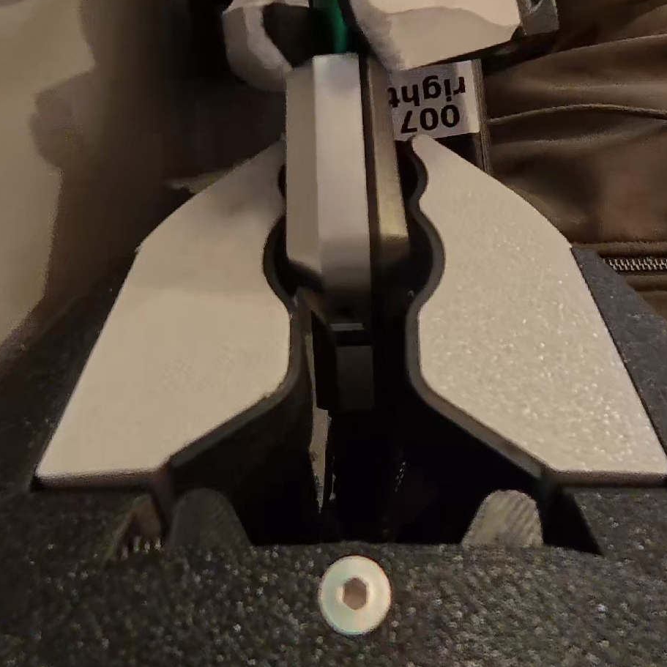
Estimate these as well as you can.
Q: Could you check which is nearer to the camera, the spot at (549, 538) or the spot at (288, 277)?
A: the spot at (549, 538)
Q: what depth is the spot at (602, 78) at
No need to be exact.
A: 32 centimetres
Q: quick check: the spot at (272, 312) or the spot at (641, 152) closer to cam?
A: the spot at (272, 312)
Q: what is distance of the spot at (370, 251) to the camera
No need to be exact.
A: 8 centimetres
